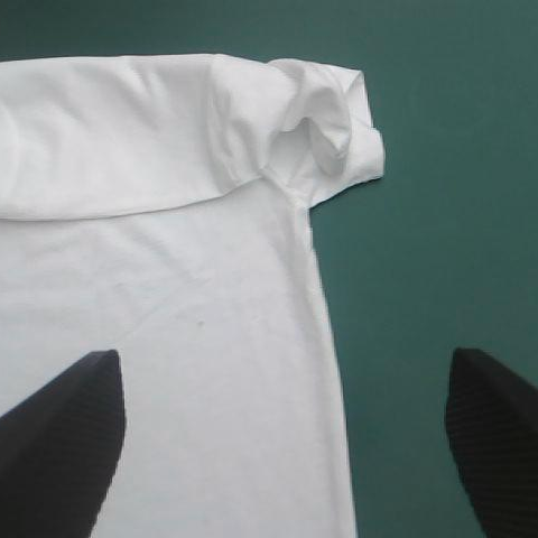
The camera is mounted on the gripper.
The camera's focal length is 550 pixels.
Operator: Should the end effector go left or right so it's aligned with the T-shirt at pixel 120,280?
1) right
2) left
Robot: 2) left
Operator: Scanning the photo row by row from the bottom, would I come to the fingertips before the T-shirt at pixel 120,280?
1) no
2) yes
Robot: 2) yes
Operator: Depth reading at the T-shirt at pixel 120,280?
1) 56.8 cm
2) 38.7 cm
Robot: 2) 38.7 cm
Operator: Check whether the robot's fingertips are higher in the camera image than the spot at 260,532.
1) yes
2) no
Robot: 1) yes
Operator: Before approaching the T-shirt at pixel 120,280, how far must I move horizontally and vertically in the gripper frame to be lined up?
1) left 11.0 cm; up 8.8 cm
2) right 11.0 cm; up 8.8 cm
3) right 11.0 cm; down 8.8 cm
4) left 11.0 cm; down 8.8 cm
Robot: 4) left 11.0 cm; down 8.8 cm
